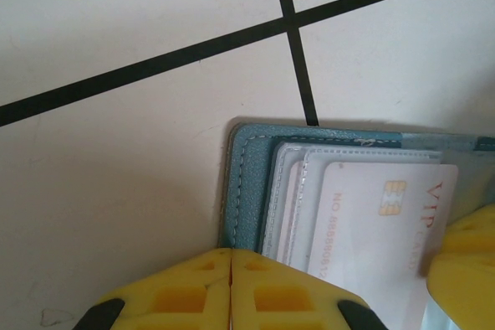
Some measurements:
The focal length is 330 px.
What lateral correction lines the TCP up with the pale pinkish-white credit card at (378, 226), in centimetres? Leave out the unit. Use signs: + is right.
4.6
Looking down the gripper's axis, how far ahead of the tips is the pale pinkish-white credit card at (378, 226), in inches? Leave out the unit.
0.5
